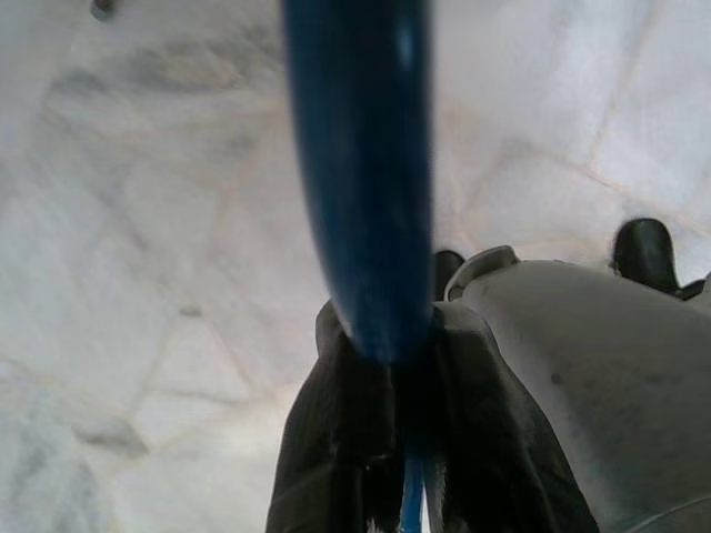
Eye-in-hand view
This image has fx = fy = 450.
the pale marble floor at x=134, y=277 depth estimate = 684 millimetres
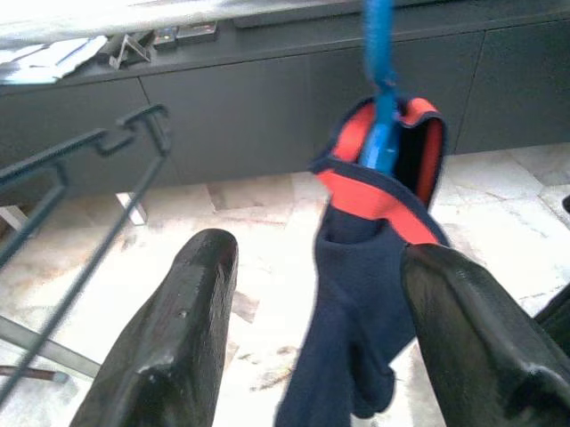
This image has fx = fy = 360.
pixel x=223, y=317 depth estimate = 83 millimetres
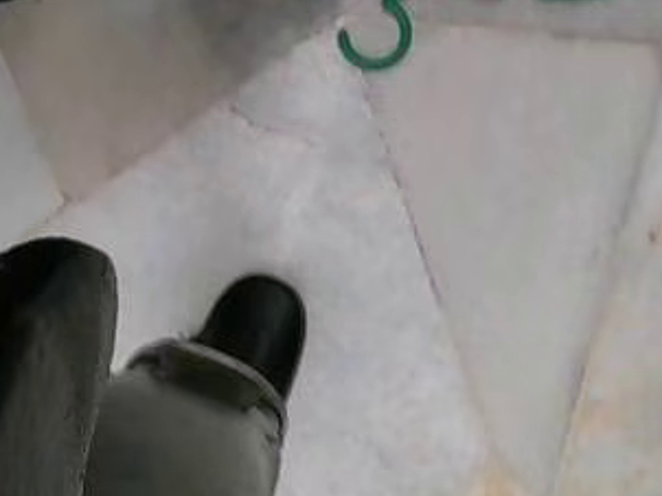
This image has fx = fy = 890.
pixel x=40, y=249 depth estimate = 93 millimetres
